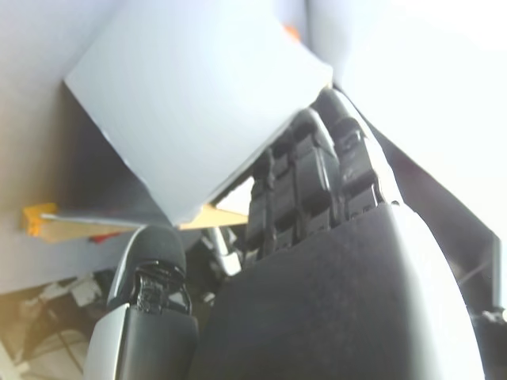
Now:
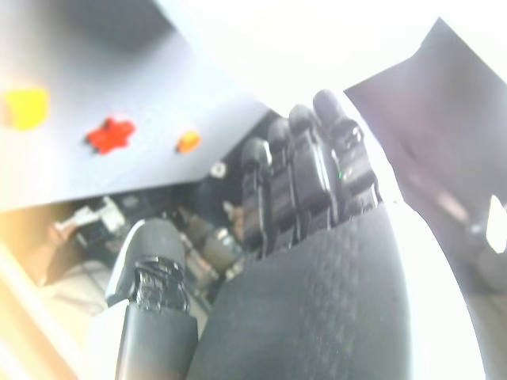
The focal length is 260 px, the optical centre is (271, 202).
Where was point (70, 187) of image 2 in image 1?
[62, 269]
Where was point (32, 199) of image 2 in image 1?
[26, 282]
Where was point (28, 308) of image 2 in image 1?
out of view
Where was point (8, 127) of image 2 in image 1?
[21, 231]
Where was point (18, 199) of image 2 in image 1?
[14, 284]
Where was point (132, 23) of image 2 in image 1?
hidden
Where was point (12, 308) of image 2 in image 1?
out of view
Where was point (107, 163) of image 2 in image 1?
[99, 247]
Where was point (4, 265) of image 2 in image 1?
out of view
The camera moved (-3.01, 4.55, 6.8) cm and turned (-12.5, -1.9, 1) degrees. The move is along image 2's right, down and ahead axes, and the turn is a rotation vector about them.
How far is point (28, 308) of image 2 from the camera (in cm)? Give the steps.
Same point in image 1: out of view, so can't triangulate
Estimated depth ≈ 47.0 cm
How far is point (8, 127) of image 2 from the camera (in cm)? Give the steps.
Same point in image 1: (21, 231)
Lens distortion: too large to triangulate
Estimated depth ≈ 25.4 cm
